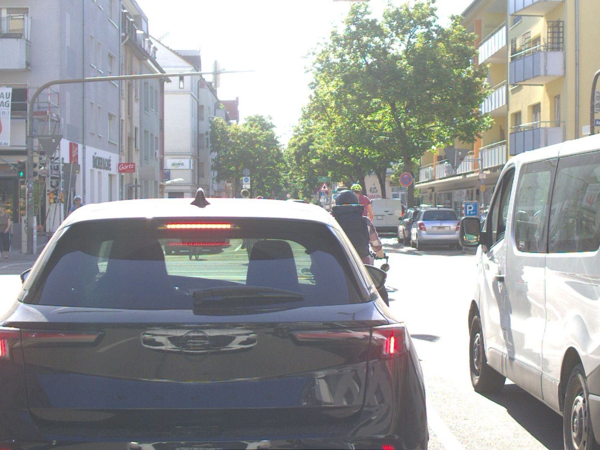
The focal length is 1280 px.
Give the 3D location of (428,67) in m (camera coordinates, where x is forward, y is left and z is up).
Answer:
(53.44, -5.34, 6.50)

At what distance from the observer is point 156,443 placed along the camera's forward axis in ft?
14.9

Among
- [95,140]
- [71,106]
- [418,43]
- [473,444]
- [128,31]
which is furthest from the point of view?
[128,31]

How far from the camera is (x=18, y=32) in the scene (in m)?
47.0

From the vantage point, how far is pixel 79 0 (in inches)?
1889

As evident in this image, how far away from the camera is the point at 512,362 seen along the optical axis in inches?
361

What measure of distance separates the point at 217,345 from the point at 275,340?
0.21 meters

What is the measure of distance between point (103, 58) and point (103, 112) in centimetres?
231

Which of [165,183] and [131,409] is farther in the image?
[165,183]

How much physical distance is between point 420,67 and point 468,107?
298 centimetres

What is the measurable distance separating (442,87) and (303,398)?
48862 mm

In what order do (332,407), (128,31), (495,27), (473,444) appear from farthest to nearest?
1. (495,27)
2. (128,31)
3. (473,444)
4. (332,407)

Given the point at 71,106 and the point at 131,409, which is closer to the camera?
the point at 131,409

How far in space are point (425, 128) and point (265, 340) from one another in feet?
170

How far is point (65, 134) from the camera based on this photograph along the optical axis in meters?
39.9

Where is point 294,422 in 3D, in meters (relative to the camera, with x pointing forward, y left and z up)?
(4.55, 0.02, -0.69)

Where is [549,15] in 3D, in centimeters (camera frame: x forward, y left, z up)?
(5128, -997, 828)

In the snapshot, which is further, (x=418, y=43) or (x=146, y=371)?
(x=418, y=43)

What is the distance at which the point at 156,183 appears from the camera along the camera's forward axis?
252 ft

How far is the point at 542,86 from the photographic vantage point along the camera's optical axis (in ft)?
177

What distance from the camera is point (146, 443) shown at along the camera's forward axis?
453cm

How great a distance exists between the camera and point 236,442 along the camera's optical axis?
4.53 m

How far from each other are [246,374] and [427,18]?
175 feet
